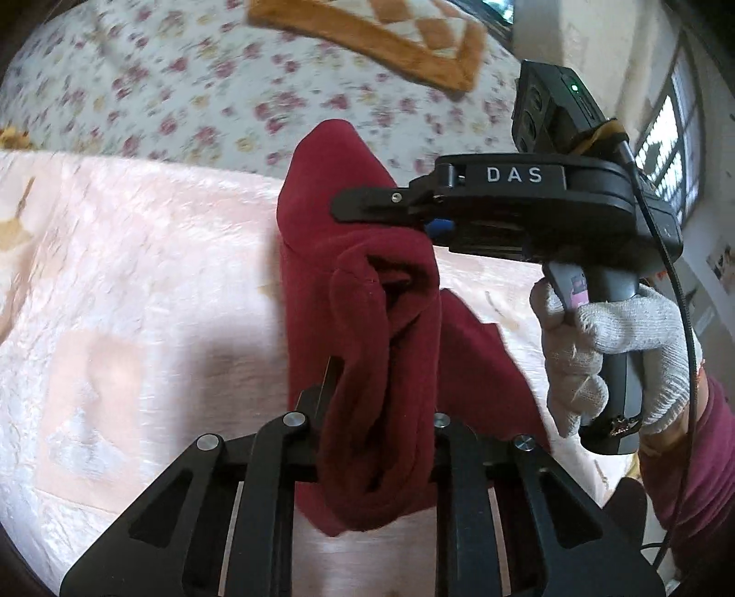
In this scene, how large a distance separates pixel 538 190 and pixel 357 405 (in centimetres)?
8.3

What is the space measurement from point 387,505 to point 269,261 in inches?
11.89

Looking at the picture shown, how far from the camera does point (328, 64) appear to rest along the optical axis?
29.7 cm

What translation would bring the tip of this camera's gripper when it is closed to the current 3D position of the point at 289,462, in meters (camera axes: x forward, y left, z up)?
(-0.065, 0.020, -0.009)

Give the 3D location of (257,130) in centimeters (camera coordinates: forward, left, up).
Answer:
(30.4, 14.1, 22.5)

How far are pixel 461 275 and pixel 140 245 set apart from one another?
19.16 inches

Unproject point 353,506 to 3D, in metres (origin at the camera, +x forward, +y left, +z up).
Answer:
(0.066, 0.003, -0.059)

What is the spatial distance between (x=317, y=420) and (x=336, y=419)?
0.035 ft

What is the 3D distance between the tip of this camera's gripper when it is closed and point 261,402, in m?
0.108

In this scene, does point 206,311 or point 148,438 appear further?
point 206,311

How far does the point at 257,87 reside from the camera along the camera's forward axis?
28.2 centimetres

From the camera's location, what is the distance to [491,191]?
73 mm

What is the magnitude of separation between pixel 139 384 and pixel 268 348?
118mm

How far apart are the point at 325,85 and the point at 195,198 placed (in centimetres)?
23.8

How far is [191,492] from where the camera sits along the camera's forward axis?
46mm

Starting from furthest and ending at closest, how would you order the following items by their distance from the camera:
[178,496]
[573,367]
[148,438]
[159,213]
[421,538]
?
[159,213] > [421,538] > [148,438] > [573,367] > [178,496]

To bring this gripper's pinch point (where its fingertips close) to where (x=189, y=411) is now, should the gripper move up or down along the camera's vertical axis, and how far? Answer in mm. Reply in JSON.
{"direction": "down", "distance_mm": 43}

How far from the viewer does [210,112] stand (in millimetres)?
272

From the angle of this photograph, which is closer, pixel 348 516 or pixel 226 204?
pixel 348 516

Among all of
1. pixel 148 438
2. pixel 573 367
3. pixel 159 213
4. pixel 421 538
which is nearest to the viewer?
pixel 573 367

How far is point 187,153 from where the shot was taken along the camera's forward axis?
27.2 centimetres

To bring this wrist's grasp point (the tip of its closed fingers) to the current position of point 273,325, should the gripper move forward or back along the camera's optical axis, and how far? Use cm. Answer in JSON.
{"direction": "forward", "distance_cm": 12.5}

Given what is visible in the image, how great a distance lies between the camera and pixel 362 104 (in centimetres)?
34.6

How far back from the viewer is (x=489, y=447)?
7.0 cm

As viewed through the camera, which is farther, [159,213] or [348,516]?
[159,213]

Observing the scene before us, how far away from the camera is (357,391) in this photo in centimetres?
7.7

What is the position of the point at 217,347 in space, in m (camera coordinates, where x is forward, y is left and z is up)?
(0.211, 0.123, -0.038)
